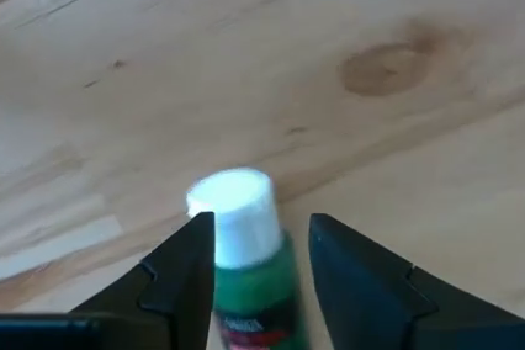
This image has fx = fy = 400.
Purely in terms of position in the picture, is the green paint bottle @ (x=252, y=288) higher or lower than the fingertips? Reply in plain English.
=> The green paint bottle @ (x=252, y=288) is lower in the picture.
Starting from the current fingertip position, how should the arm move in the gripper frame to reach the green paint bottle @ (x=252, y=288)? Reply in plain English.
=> Head 0.0 inches to the left, 1.0 inches down and 0.4 inches forward.
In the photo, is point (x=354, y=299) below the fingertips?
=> Yes.
